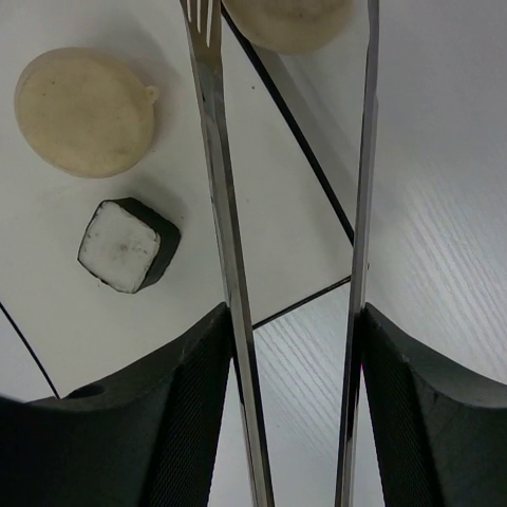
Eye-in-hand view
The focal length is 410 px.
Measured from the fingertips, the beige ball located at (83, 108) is thirteen centimetres away.
